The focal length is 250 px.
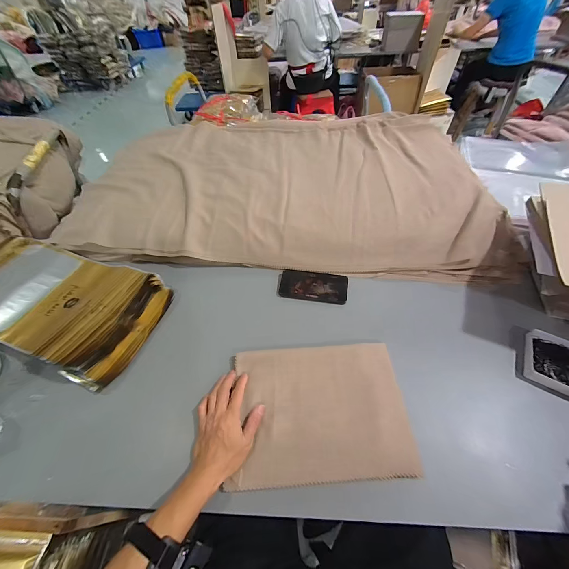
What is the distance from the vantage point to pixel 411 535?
41.2cm

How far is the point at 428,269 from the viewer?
63.1cm

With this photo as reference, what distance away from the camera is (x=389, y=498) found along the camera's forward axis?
1.347ft

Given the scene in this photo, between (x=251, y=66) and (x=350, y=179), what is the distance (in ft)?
7.04

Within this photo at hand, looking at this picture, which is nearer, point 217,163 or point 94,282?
point 94,282

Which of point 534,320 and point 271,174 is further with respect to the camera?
point 271,174

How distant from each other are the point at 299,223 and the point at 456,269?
0.41 meters

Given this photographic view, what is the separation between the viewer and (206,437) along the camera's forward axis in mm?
415

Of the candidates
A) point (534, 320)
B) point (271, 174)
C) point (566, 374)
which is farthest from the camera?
point (271, 174)

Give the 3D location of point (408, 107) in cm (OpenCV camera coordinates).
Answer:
(104.5, -149.1, 212.1)

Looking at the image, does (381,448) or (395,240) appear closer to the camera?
(381,448)

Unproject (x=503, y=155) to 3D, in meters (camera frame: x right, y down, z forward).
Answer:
(1.028, -0.605, 1.177)

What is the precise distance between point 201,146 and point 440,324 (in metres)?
0.95

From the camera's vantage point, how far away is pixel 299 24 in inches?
71.15

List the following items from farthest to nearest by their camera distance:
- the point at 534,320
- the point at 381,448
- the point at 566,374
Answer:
the point at 534,320
the point at 566,374
the point at 381,448

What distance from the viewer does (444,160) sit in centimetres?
81.1

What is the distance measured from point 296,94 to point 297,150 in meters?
1.66

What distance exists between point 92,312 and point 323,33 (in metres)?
2.41

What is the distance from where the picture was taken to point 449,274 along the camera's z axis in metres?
0.63

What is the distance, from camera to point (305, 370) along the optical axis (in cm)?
48.9

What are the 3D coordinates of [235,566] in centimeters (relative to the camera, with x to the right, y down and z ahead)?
(-8.1, 46.4, 41.3)

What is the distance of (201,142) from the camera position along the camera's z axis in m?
0.94

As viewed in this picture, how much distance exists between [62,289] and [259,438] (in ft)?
1.90
